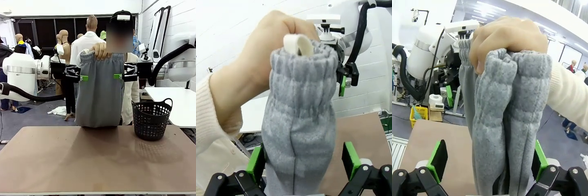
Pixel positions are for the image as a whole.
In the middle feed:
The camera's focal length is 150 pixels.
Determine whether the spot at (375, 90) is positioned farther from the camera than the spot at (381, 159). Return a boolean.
True
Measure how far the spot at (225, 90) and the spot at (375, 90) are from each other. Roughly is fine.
About 75 inches apart.
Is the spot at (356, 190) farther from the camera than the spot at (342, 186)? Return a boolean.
False
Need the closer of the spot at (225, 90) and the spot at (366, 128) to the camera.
The closer one is the spot at (225, 90).
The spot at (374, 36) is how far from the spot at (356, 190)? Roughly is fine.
approx 69 inches
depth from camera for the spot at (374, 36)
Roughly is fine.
Roughly 55 inches from the viewpoint.
